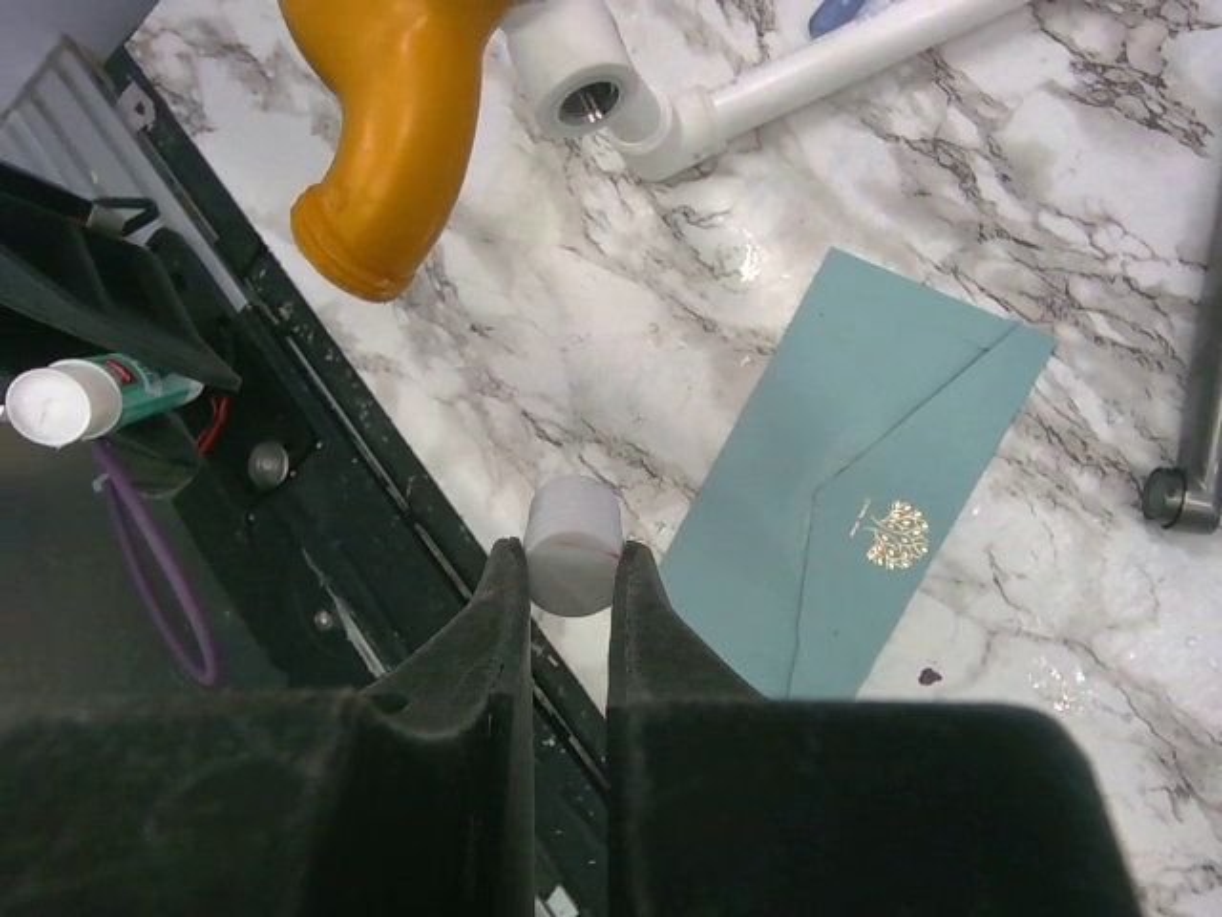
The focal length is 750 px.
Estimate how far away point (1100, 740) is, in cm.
31.5
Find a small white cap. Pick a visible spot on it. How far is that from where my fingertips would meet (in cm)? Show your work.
Where the fingertips would meet: at (587, 562), depth ≈ 14.9 cm
Small white cap: at (575, 533), depth ≈ 13.2 cm
Forward = object depth - fingertip depth = 13.2 - 14.9 = -1.7 cm
Right of the fingertips ≈ -0.1 cm
Down from the fingertips ≈ -0.7 cm
Straight-line distance = √(forward² + right² + down²) = √((-1.7)² + (-0.1)² + (-0.7)²) = 1.8 cm
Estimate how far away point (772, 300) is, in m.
0.372
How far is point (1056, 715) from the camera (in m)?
0.321
